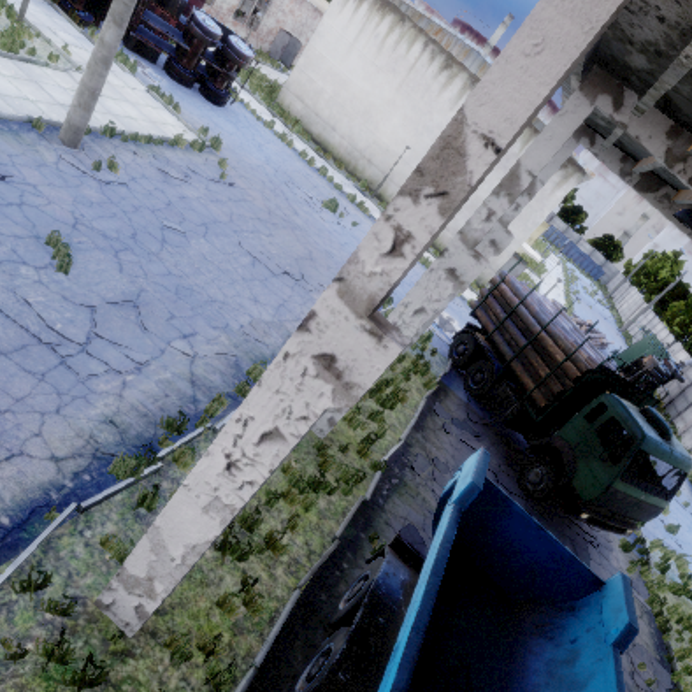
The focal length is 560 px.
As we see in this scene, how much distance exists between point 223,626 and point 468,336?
1487 centimetres

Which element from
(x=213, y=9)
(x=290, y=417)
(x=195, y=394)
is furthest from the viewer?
(x=213, y=9)

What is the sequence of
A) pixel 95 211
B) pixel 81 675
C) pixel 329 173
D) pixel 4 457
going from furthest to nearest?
pixel 329 173
pixel 95 211
pixel 4 457
pixel 81 675

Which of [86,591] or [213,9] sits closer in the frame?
[86,591]

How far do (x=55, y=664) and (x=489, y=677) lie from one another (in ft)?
16.6

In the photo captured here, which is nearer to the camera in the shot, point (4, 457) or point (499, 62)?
point (499, 62)

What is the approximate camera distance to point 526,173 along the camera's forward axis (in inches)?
366

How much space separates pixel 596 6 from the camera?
345cm

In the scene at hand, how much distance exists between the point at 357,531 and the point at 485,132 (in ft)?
26.3

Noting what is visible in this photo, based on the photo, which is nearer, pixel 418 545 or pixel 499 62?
pixel 499 62

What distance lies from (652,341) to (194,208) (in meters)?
33.0

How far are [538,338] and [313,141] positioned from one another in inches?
877

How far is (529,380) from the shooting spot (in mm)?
16877

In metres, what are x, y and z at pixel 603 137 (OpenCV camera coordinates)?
(6.69, -5.32, 15.17)

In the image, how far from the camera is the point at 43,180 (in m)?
12.8

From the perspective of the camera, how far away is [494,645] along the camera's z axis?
7205mm

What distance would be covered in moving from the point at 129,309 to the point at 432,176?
28.3 feet

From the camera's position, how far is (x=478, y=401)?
19.1 meters

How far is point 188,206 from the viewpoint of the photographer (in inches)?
652

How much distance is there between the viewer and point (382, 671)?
6.21m

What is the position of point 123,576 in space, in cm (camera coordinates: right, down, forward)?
(-247, 258, 603)

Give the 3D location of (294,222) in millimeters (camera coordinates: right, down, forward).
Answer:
(-1902, -4463, 21346)

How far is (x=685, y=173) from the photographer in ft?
28.1
